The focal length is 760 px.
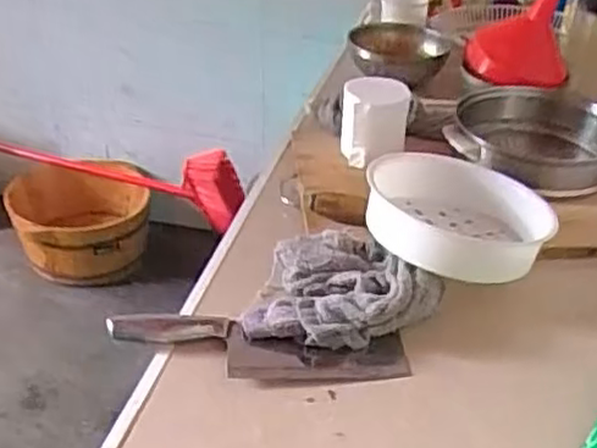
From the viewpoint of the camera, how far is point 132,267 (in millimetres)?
2052

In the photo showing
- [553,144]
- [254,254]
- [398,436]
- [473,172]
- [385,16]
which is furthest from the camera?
[385,16]

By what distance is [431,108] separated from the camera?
115.8 cm

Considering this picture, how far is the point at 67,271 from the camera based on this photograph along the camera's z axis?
77.30 inches

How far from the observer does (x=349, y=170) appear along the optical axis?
1.032 metres

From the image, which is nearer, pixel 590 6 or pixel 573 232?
pixel 573 232

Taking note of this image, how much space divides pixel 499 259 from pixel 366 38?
2.216 ft

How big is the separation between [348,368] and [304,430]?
0.092m

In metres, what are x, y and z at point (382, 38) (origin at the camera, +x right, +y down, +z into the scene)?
(0.143, -0.301, 1.309)

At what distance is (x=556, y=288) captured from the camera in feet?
2.770

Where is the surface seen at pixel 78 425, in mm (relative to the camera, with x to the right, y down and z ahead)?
(-442, 408, 1535)

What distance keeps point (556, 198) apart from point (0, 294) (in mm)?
1467

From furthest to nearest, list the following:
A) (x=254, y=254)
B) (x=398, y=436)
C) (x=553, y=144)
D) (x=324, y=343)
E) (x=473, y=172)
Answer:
1. (x=553, y=144)
2. (x=254, y=254)
3. (x=473, y=172)
4. (x=324, y=343)
5. (x=398, y=436)

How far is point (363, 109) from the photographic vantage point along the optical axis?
0.980m

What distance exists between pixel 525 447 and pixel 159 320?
36.7 cm

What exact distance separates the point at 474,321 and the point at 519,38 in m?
0.487

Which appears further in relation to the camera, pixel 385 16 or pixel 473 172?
pixel 385 16

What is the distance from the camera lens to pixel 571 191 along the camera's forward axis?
95.8 centimetres

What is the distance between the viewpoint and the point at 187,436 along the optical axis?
25.27 inches

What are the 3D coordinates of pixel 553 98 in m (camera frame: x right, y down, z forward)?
(0.354, -0.172, 1.058)

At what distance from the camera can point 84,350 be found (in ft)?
5.658

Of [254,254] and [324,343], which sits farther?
[254,254]

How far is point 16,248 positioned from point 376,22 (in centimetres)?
117.6
